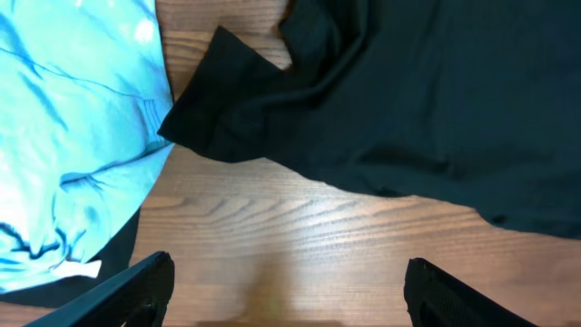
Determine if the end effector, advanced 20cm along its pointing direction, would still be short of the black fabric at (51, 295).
no
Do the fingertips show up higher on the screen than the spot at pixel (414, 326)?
yes
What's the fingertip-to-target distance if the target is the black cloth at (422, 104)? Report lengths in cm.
approximately 23.5cm
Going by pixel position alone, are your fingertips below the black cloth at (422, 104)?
yes
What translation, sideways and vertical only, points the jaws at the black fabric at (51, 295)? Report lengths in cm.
left by 28.2cm / down by 21.8cm
